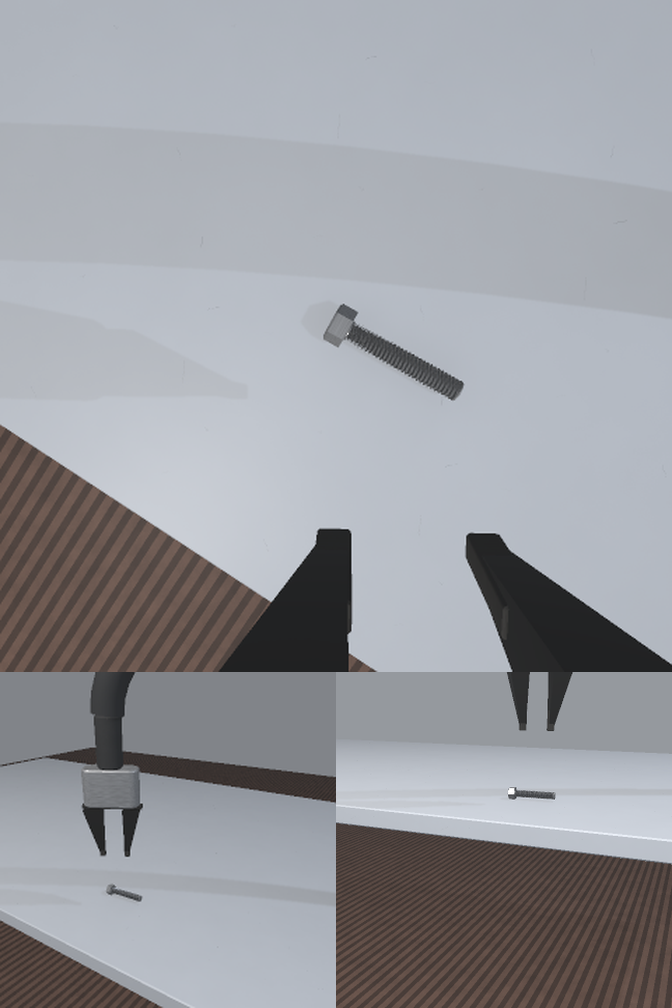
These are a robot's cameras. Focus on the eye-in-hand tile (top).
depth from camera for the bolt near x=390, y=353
Approximately 21.8 cm.
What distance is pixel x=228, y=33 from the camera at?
That's 22.4 cm.
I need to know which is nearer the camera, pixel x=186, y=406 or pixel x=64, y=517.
Going with pixel x=186, y=406.
